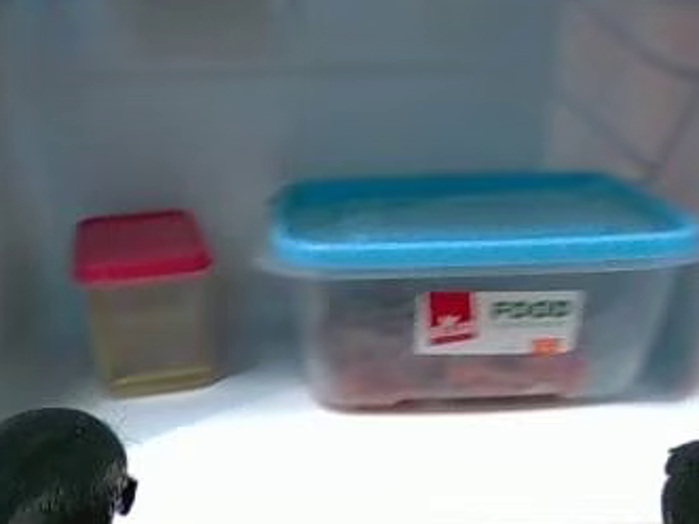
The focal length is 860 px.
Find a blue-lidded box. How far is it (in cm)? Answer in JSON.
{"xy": [448, 286], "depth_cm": 35.9}
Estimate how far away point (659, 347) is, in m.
0.397
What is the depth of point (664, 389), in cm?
39.4
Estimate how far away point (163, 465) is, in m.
0.369
